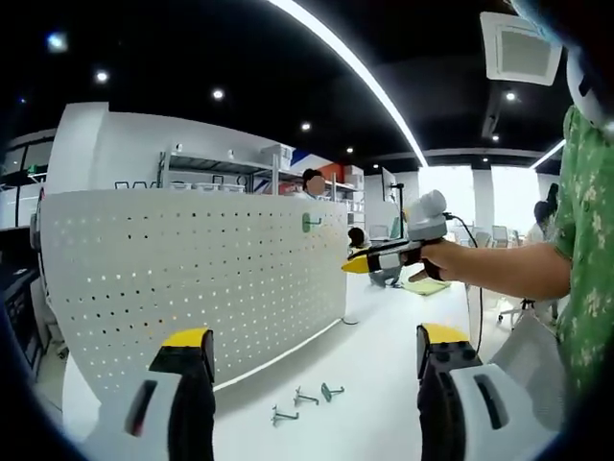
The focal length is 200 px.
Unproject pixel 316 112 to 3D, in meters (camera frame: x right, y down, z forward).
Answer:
(0.069, -2.117, 3.061)

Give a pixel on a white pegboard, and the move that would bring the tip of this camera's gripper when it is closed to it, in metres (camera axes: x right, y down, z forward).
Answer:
(192, 279), offset (-0.181, 0.016, 0.143)

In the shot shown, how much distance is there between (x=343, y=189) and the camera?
4.475 metres

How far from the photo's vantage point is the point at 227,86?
203.0 cm

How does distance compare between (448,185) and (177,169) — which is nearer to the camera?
(177,169)

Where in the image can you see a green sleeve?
(587,240)

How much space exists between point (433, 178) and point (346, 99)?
11.725 ft

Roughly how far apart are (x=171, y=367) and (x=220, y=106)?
3.335 meters

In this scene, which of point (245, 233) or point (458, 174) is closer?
point (245, 233)

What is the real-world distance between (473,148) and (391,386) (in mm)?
5429

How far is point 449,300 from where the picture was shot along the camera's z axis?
66.1 cm

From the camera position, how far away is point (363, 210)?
482.6 cm

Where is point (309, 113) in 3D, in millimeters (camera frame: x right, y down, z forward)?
(-48, -2110, 3083)

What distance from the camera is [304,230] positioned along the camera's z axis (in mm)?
464

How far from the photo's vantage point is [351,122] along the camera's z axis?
342.6 cm

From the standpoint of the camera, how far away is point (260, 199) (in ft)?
1.194

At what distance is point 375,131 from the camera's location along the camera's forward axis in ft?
12.221

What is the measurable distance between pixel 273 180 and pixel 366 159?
353.4cm

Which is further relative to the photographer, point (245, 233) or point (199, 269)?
point (245, 233)
